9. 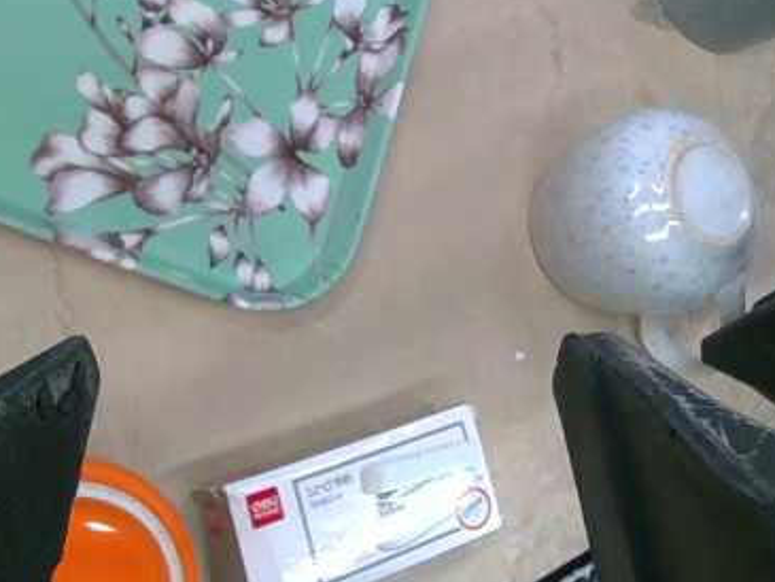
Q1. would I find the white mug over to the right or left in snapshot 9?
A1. Right.

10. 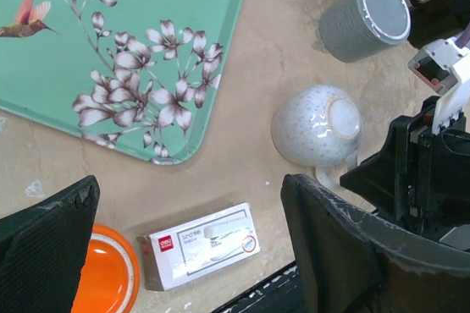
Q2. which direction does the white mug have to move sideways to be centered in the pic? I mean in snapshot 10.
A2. Left.

